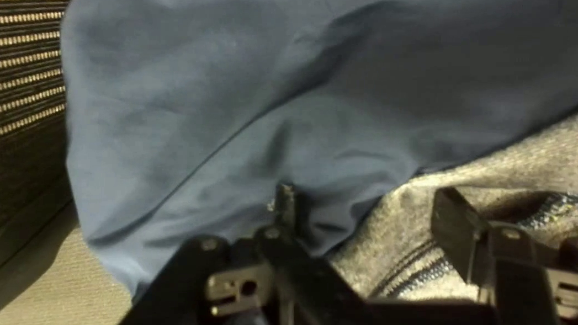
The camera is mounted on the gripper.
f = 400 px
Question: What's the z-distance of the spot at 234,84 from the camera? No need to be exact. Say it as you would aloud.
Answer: fifteen centimetres

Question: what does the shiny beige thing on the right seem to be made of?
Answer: it seems to be made of woven fabric with a bit of a metallic sheen.

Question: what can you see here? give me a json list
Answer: ["blue-grey cloth", "shiny beige fabric with dark stripes", "black gripper", "dark woven surface with light dashes"]

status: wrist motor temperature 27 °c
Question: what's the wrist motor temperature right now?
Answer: the wrist motor is at 27 °c.

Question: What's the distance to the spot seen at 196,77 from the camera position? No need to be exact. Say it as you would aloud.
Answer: fifteen centimetres

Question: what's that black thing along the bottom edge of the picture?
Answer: the robot's gripper

